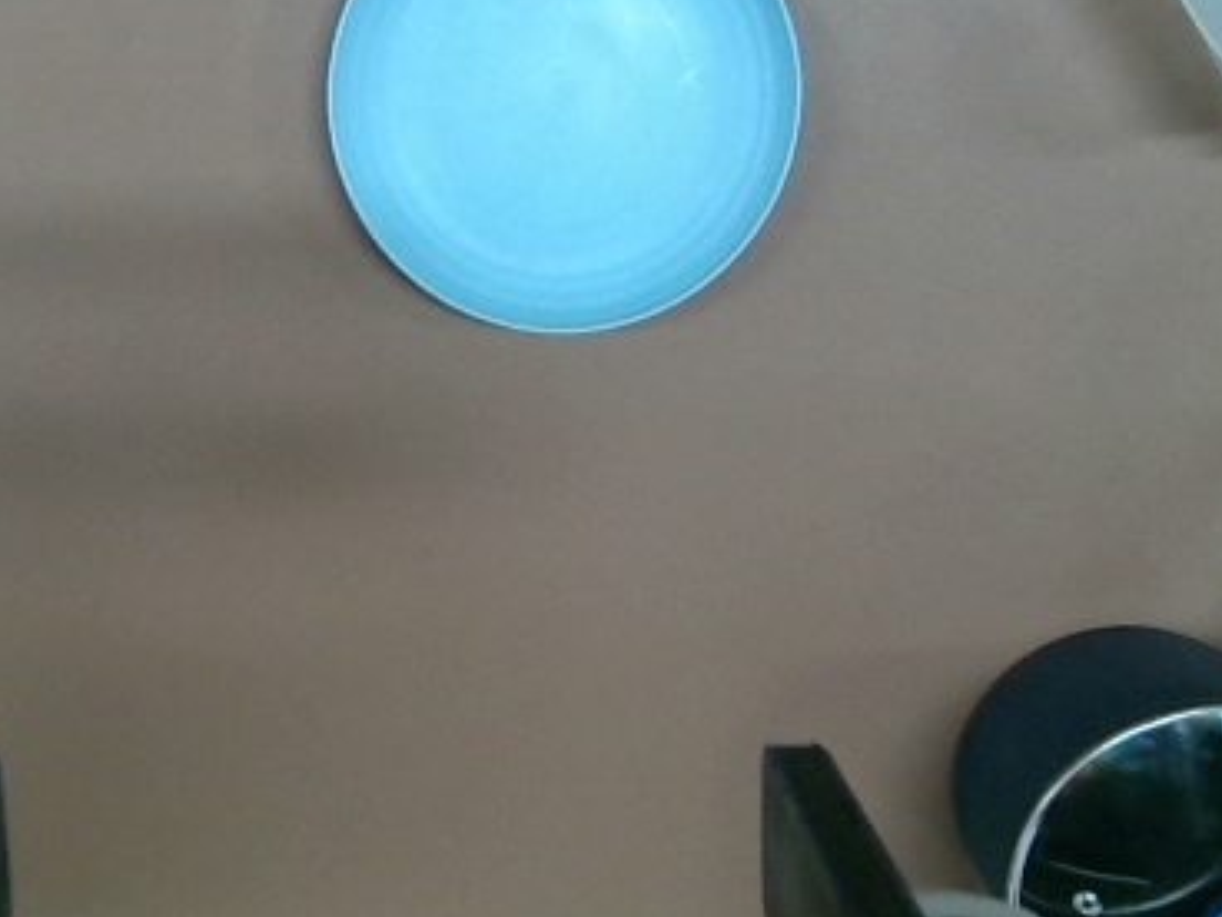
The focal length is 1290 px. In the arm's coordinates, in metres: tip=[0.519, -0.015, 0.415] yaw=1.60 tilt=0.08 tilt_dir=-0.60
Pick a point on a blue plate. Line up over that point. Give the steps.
Blue plate: at (566, 51)
Spot straight below the gripper: (480, 267)
Error right in the image ≈ 0.038 m
Error up in the image ≈ 0.093 m
Image right, in the arm's axes = (cos(yaw), sin(yaw)) = (cos(1.60), sin(1.60)) = (-0.029, 1.000)
Image up, in the arm's axes = (-sin(yaw), cos(yaw)) = (-1.000, -0.029)
Move = error right × image right + error up × image up = 0.038 × (-0.029, 1.000) + 0.093 × (-1.000, -0.029) = (-0.094, 0.035) m
Goal = tip + move = (0.519, -0.015) + (-0.094, 0.035) = (0.425, 0.020) m
Distance to move = √((-0.094)² + 0.035²) = 0.100 m
Lined up to begin with (within 0.02 m)? 0.100 ≥ 0.02, so no
